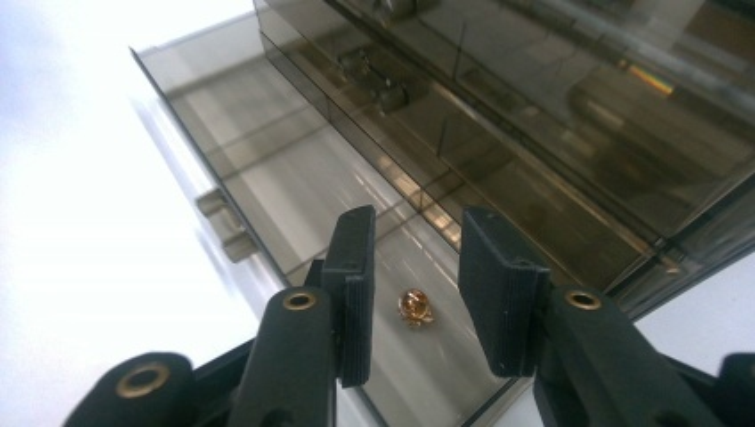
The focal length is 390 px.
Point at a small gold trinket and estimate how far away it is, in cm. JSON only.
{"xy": [414, 308], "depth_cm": 14.4}
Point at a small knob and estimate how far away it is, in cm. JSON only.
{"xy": [221, 221], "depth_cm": 15.4}
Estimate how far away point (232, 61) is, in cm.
22.6
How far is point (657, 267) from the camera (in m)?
0.09
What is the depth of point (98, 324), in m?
0.14
